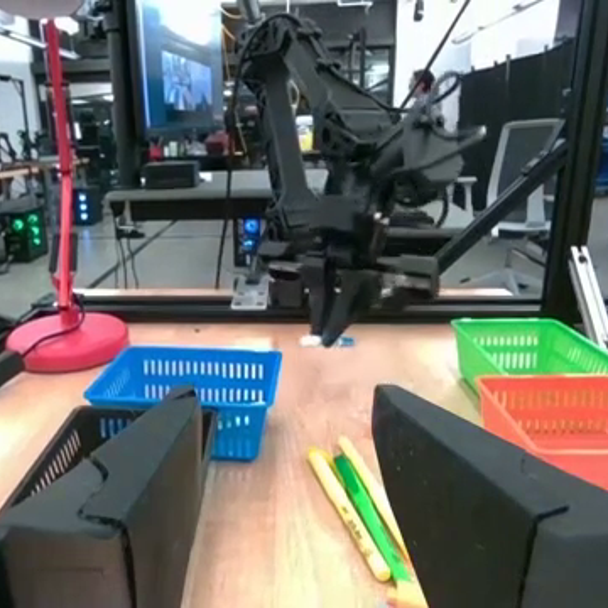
Does aligning the hand with the blue tray at (230,374) involve moving right?
A. No
B. Yes

A

fingertips to the blue tray at (230,374), forward component along the tool axis only?
A. 37.5 centimetres
B. 11.8 centimetres
C. 17.3 centimetres
D. 25.5 centimetres

A

